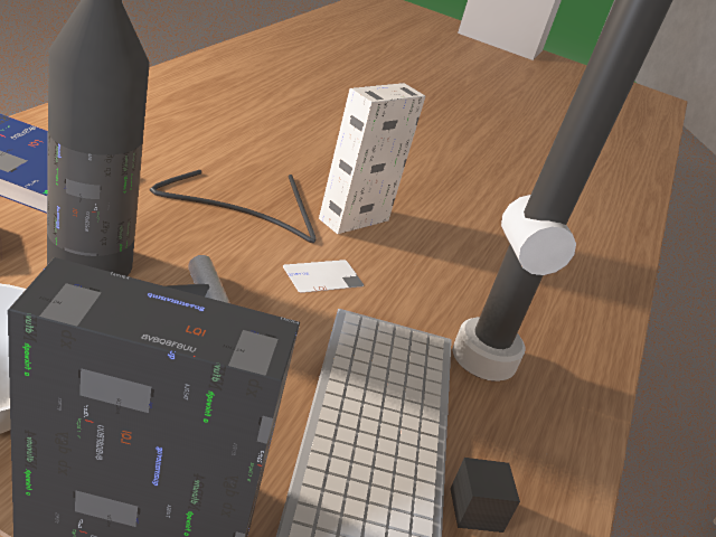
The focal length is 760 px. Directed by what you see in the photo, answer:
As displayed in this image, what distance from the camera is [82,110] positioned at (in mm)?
678

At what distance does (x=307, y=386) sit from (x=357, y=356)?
2.47 inches

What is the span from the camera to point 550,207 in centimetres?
71.2

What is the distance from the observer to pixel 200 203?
0.97 meters

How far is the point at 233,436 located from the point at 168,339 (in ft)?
0.24

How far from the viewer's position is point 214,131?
115.5 cm

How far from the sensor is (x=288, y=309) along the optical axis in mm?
836

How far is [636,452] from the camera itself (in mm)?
1907

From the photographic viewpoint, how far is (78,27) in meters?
0.66

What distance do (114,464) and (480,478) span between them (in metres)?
0.30

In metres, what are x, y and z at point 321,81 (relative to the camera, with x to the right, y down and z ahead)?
(-0.069, -0.355, 1.437)

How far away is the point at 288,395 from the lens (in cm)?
72.6

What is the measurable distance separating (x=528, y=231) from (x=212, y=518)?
15.47 inches

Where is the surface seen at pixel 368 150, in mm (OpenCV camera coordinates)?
(13, -146, 936)

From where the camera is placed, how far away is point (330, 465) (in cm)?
64.4

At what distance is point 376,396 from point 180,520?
0.26 metres

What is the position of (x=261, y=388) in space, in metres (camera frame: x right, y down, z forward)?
(-0.056, 0.069, 0.437)
